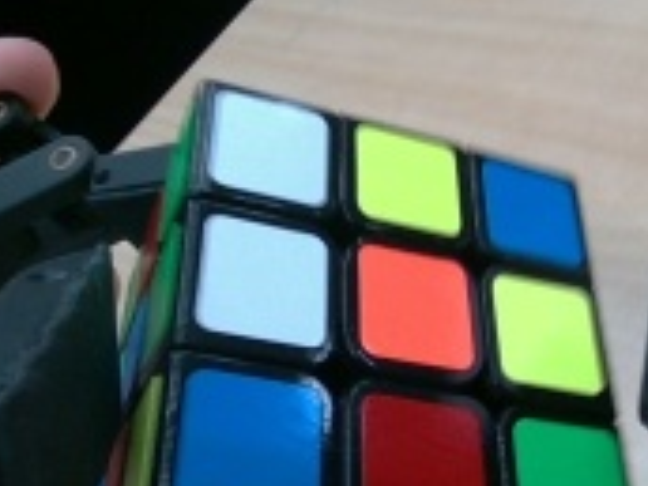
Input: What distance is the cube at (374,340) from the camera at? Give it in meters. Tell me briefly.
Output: The cube at (374,340) is at a depth of 0.110 metres.
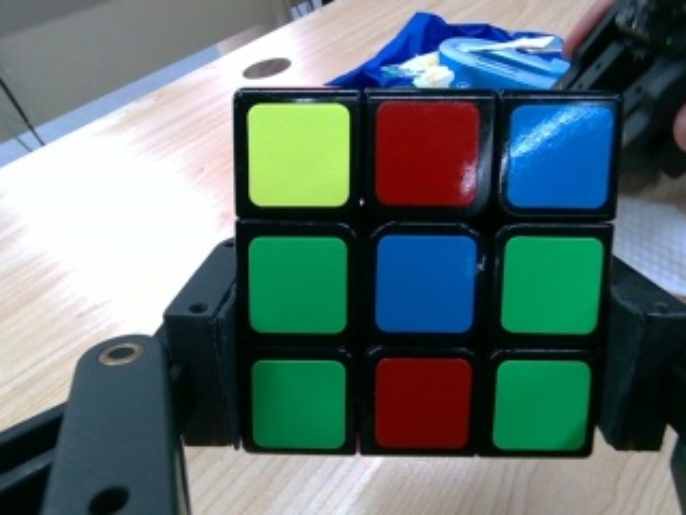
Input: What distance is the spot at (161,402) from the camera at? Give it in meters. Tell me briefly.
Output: The spot at (161,402) is at a depth of 0.062 metres.
